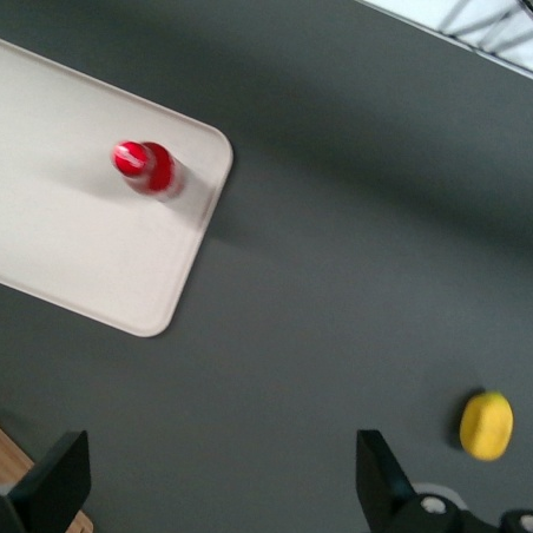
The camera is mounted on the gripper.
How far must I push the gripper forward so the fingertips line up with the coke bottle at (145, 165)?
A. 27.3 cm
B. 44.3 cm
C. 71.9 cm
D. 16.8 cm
A.
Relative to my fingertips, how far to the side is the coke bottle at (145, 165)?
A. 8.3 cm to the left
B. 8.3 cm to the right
A.
